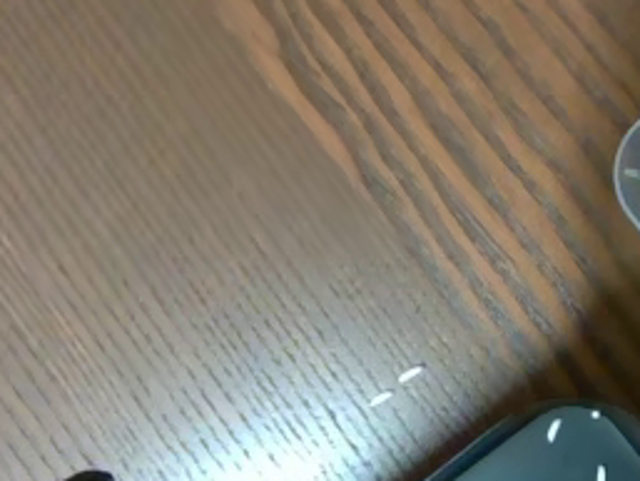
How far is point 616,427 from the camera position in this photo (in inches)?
8.12

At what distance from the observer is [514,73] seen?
0.723 feet

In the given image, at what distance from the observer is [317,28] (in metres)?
0.24

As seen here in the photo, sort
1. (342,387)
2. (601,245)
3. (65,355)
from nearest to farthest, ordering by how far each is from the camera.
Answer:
(601,245) < (342,387) < (65,355)

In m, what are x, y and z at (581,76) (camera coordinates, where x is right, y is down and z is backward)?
(0.072, -0.046, -0.215)

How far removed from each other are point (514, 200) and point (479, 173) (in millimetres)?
12

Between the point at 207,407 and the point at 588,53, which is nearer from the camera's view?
the point at 588,53

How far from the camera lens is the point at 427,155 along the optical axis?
22.7 centimetres

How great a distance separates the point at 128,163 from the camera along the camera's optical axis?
0.25m

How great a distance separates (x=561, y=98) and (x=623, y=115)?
1.8cm

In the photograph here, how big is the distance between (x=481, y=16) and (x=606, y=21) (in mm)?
35

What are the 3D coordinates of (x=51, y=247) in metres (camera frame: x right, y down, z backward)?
(-0.077, 0.002, -0.259)

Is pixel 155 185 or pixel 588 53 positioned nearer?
pixel 588 53

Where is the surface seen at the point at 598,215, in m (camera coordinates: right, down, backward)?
(0.076, -0.007, -0.212)

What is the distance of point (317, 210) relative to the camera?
0.24m

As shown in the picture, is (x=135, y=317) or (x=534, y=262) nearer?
(x=534, y=262)

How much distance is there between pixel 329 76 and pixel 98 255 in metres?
0.09

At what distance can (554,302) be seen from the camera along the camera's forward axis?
21.6 centimetres

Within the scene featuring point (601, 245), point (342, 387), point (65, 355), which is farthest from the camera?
point (65, 355)

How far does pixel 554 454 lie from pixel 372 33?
0.13 meters

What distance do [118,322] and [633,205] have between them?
0.15 m

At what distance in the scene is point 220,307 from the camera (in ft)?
0.80

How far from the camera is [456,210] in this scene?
224 millimetres
